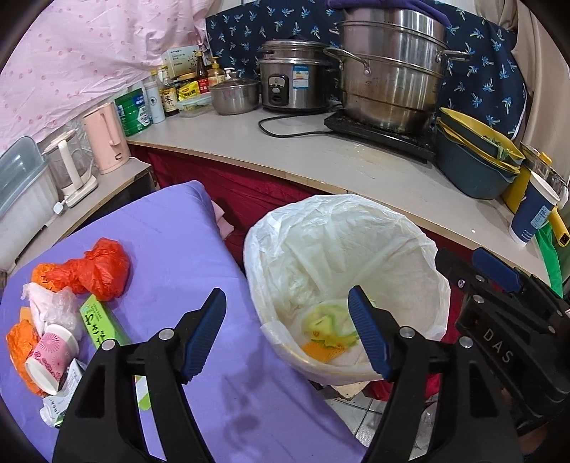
Estimate the distance from the camera to the spot at x=375, y=77. Reply in plain English.

I'd estimate 346 mm.

How far away from the viewer does the spot at x=402, y=89 sit? Reply in plain English.

Around 341 mm.

Is the spot at x=292, y=168 more than 300 mm from where the picture was taken?

yes

Next: the spot at x=392, y=127 or the spot at x=324, y=110, which is closer to the camera? Reply in plain English.

The spot at x=392, y=127 is nearer.

What's the z-distance of the spot at x=280, y=198 from the camera? Reply in plain English.

Roughly 506 mm.

